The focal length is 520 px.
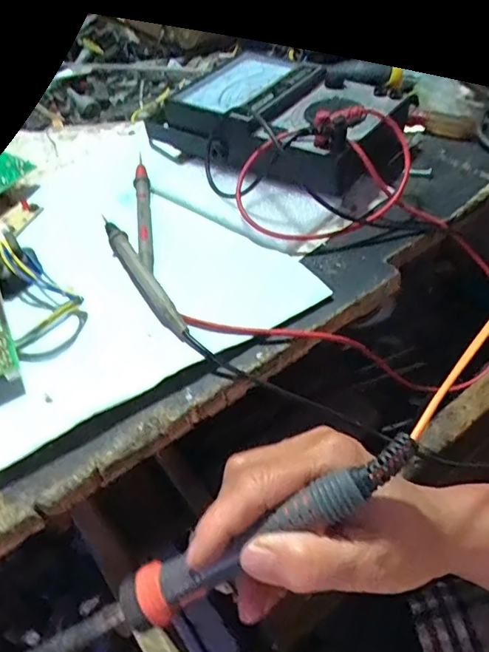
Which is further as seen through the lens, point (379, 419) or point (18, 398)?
point (379, 419)

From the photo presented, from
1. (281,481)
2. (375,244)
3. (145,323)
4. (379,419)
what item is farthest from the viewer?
(379,419)

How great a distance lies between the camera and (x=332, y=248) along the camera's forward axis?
1.153 feet

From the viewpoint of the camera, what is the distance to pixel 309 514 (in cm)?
22.7

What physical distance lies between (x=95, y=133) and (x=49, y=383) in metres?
0.263

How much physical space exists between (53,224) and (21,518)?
227mm

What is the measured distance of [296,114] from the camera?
0.381 metres

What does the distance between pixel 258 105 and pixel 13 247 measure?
20.2 centimetres

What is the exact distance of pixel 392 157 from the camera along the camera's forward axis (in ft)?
1.315

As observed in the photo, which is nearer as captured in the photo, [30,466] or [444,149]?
[30,466]

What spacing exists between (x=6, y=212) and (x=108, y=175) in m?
0.085

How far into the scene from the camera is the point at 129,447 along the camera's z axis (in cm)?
26.9

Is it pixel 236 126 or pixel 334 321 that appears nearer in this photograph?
pixel 334 321

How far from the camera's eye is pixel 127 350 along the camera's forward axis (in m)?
0.304

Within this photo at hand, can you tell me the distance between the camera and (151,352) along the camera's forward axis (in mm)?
298

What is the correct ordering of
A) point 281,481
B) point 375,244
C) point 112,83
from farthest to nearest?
point 112,83
point 375,244
point 281,481

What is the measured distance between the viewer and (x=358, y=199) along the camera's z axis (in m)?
0.365

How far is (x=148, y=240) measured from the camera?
0.363 metres

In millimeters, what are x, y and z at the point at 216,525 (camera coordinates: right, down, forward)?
(-12, 87, 229)

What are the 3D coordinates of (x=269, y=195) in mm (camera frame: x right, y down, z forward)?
(18, -94, 378)

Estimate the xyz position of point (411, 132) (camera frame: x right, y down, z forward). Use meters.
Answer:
(0.134, -0.156, 0.422)

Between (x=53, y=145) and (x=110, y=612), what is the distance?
1.224ft

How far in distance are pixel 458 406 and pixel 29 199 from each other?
35.8cm
